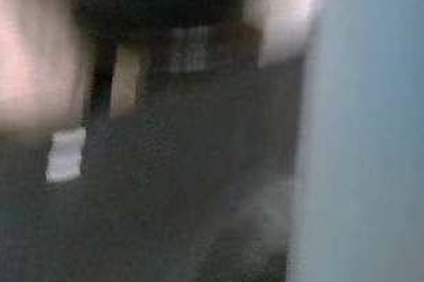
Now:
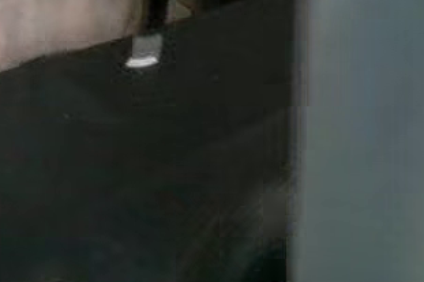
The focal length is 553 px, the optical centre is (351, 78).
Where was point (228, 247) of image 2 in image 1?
on the gripper
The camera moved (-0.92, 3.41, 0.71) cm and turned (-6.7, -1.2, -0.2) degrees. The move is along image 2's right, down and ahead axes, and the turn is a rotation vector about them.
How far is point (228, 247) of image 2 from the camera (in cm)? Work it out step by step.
Match in image 1: it moves with the camera, so can't triangulate
Depth ≈ 6.5 cm
